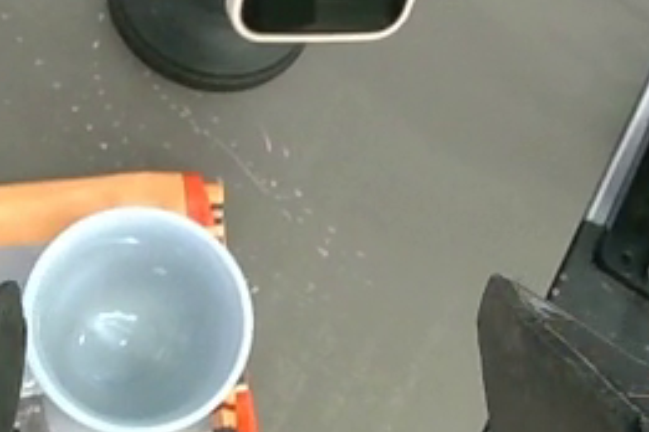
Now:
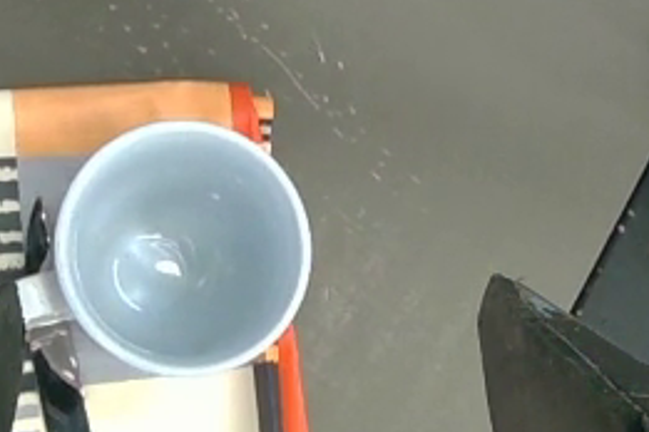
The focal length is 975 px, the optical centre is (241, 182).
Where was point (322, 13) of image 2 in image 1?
[267, 106]
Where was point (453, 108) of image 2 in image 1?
[392, 187]
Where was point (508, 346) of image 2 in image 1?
on the gripper
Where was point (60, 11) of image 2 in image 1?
[28, 114]
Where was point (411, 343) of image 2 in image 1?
[362, 406]
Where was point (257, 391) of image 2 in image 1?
out of view
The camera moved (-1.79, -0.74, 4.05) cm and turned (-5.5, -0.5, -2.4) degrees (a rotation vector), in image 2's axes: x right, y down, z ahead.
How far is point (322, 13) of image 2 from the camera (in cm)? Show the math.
Match in image 1: (267, 106)
Lens distortion: small
Without the rotation = (267, 106) rotated by (5.5, 0.5, 2.4) degrees = (281, 12)
Parallax in x = 281 − 322 = -41 px
Pixels from centre = 281 − 241 = 40 px
Depth = (focal length × move right − pixels from centre × move ahead) / parallax = (975 × (-1.79) − 40 × 4.05) / (-41) = (-1745.25 − 162) / (-41) = -1907.25 / (-41) = 46.5 cm
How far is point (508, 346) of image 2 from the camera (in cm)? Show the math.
Match in image 1: it moves with the camera, so can't triangulate
Depth ≈ 13.1 cm
